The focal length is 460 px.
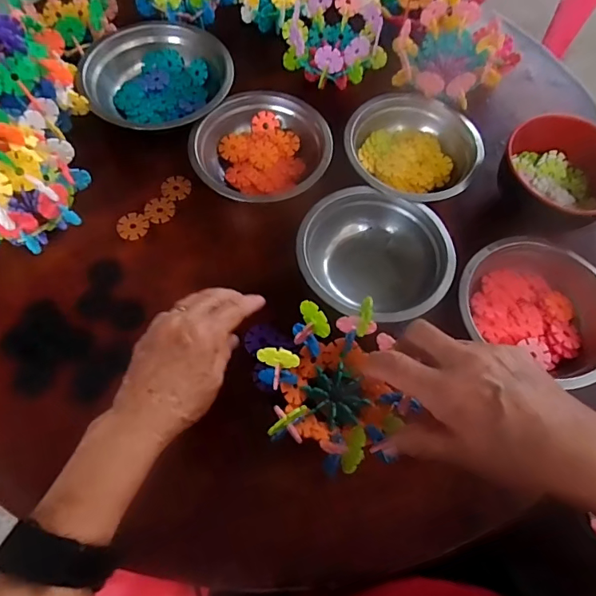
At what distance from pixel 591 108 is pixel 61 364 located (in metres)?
0.652

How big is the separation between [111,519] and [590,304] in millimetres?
428

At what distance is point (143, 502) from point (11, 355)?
7.22 inches

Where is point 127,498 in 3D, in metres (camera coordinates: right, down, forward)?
(-0.106, 0.125, 0.289)

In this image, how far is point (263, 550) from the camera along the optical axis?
14.59 inches

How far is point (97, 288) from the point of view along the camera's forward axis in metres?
0.450

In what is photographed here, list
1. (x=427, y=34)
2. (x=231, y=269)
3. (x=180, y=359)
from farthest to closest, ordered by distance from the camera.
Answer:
(x=427, y=34), (x=231, y=269), (x=180, y=359)

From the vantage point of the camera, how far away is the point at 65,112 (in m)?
0.495

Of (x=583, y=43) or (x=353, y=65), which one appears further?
(x=583, y=43)

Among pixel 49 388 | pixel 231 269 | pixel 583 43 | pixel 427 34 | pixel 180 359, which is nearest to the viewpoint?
pixel 180 359

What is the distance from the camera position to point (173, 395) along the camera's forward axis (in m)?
0.314

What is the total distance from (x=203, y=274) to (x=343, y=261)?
0.465 feet

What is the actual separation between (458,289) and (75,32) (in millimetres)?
486

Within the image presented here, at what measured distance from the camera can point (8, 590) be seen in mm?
248

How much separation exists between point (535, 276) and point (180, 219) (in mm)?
362

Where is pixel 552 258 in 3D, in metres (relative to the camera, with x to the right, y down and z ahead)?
(0.246, -0.038, 0.447)

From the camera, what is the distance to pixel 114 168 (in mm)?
567

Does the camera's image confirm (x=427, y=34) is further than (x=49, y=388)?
Yes

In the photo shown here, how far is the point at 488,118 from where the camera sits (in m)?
0.571

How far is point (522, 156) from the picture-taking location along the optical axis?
19.60 inches

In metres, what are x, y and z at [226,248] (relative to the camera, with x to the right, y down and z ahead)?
(-0.074, -0.051, 0.482)

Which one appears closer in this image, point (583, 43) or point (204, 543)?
point (204, 543)

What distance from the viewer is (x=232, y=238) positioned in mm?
490
